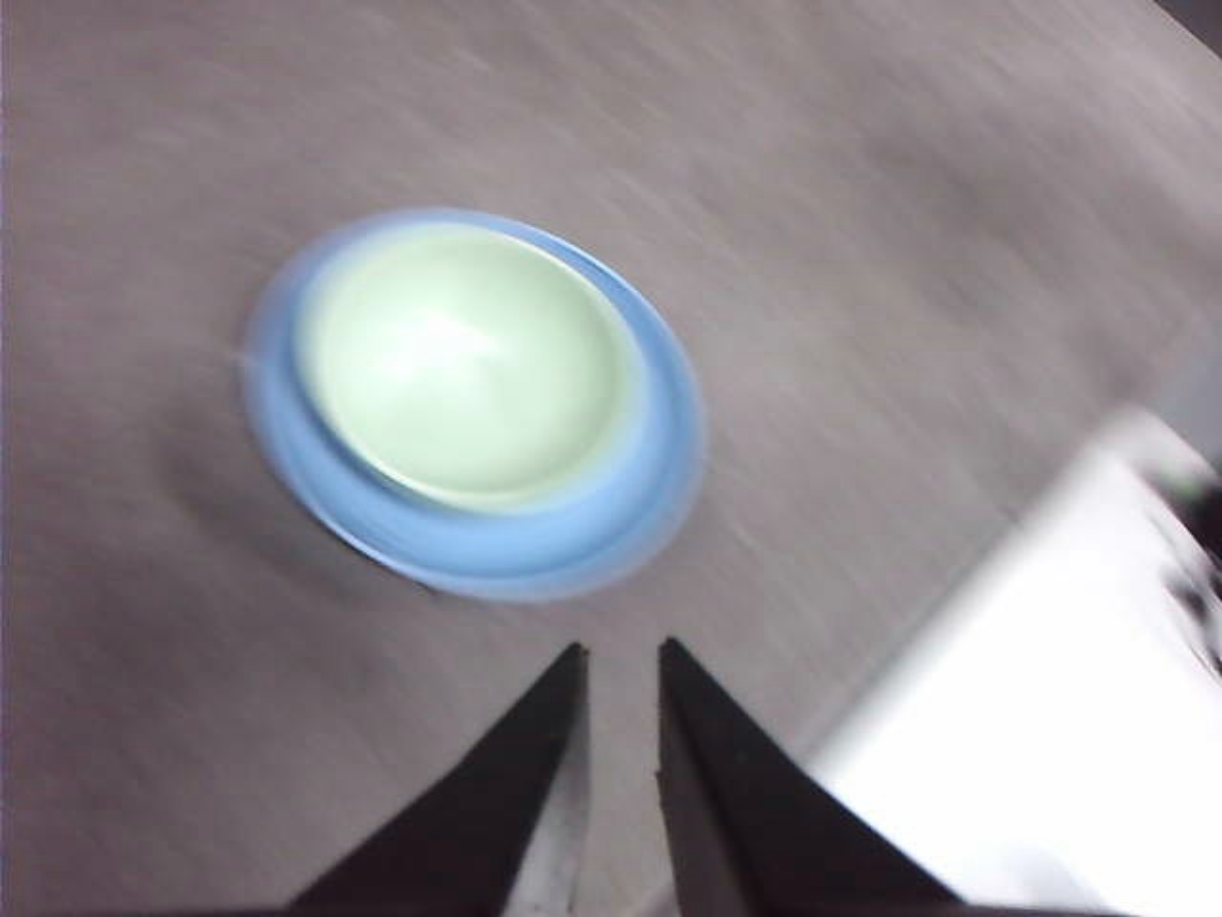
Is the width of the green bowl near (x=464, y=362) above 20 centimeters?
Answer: no
